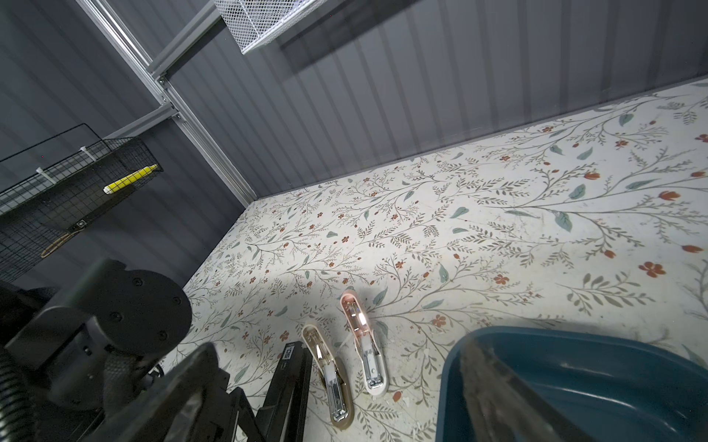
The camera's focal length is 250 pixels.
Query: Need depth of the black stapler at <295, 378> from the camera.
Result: Roughly 319 millimetres from the viewpoint.
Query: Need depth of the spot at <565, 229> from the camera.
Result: Roughly 312 millimetres.
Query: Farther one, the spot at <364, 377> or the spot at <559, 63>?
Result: The more distant is the spot at <559, 63>.
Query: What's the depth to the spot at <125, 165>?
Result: That's 652 millimetres.
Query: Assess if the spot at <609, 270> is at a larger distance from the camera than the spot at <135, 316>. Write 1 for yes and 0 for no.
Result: 1
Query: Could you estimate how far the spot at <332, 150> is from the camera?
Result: Somewhere near 732 millimetres.
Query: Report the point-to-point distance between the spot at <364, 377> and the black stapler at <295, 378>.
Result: approx 91 millimetres
